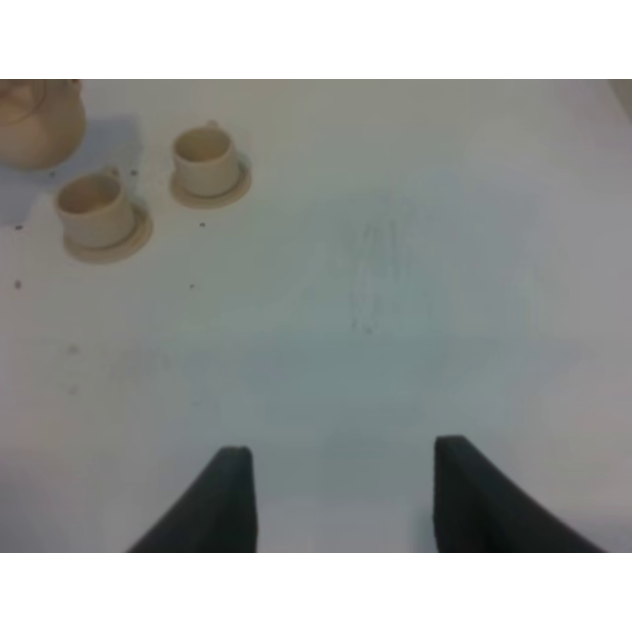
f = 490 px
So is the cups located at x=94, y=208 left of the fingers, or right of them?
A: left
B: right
A
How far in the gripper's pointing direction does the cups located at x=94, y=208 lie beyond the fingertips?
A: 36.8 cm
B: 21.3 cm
A
